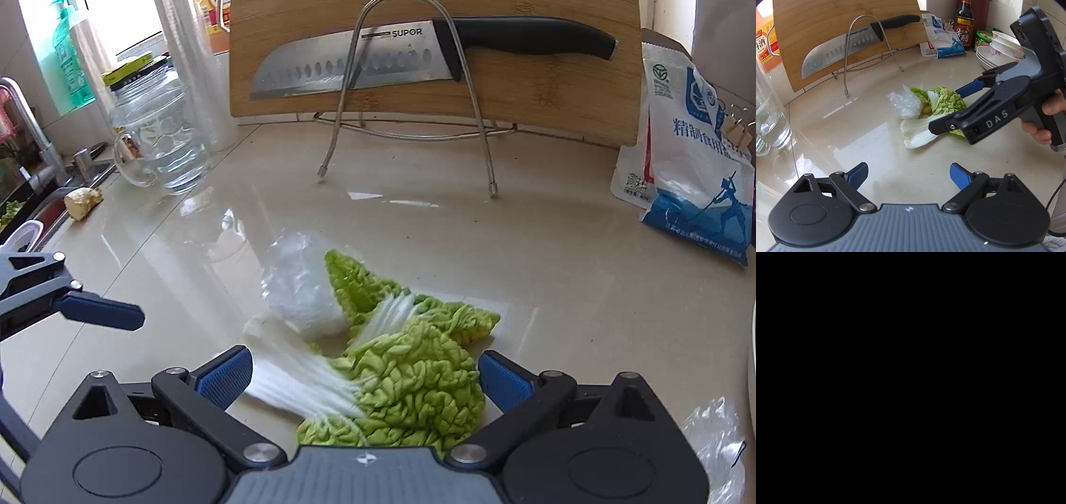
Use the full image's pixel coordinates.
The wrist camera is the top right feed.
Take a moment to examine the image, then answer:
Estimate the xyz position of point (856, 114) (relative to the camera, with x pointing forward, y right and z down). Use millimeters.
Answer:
(244, -95, -30)

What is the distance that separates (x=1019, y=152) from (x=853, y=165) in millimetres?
260

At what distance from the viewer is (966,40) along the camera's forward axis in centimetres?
40.9

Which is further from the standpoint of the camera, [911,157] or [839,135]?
[839,135]

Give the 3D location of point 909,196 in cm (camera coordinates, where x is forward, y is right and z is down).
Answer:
(15.9, 0.0, 7.7)

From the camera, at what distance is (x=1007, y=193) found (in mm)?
59

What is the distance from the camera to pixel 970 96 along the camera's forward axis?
272 mm

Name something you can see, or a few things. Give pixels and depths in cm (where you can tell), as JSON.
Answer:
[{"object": "wooden cutting board", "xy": [819, 25], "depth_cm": 18.4}, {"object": "knife", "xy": [843, 50], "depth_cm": 23.2}, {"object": "wire rack", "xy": [864, 48]}]

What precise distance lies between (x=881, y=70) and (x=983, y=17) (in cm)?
46.4

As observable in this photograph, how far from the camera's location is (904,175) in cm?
17.6

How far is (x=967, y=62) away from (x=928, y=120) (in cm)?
29.0

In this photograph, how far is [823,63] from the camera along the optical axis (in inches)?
8.70

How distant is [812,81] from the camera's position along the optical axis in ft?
0.740

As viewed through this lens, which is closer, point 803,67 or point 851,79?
point 803,67

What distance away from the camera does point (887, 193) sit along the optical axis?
6.36 inches

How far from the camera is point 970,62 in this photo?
14.82 inches

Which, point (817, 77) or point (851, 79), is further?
point (851, 79)

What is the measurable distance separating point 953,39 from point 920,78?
0.202 metres
